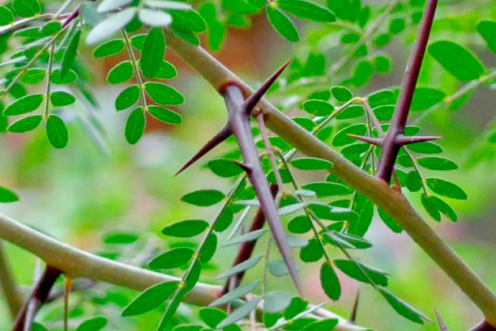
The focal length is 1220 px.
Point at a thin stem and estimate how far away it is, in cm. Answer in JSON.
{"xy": [135, 68], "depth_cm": 44.9}
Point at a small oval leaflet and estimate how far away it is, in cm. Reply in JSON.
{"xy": [150, 298], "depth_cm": 44.0}
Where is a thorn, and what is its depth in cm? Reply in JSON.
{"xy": [207, 147], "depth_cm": 40.6}
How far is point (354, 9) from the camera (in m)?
0.633
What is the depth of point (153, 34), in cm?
38.5
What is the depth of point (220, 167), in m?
0.418
